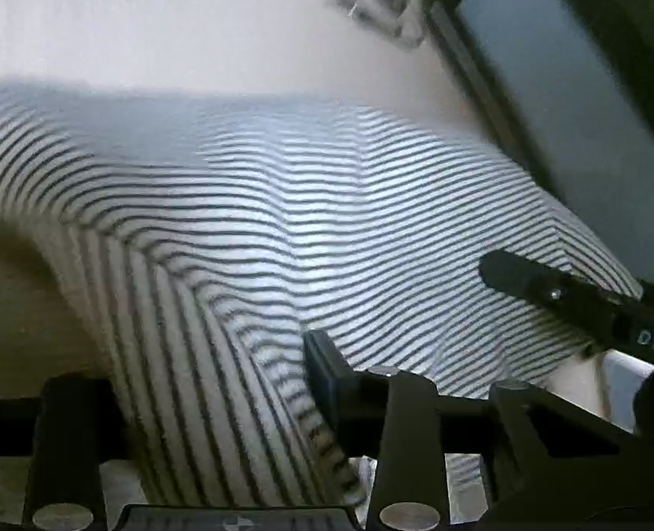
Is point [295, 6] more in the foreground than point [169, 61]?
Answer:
No
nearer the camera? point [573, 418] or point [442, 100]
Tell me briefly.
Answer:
Point [573, 418], by the look of it.
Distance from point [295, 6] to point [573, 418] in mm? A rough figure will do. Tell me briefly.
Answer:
Straight line: 358 mm.
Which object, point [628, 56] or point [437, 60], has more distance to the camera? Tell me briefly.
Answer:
Looks like point [437, 60].
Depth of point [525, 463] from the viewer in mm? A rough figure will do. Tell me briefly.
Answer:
Its depth is about 75 mm.
